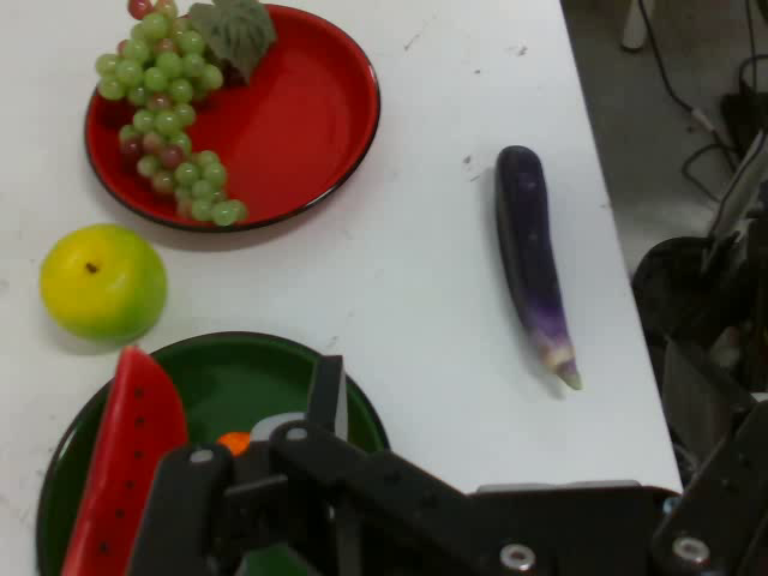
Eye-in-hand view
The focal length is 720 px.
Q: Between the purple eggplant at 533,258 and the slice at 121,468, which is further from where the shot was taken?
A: the purple eggplant
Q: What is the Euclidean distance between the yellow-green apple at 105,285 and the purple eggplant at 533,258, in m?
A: 0.291 m
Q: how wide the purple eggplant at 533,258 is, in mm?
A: My estimate is 35 mm.
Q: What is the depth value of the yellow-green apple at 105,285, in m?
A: Roughly 0.484 m.
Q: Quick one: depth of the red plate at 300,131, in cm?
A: The depth is 61.2 cm.
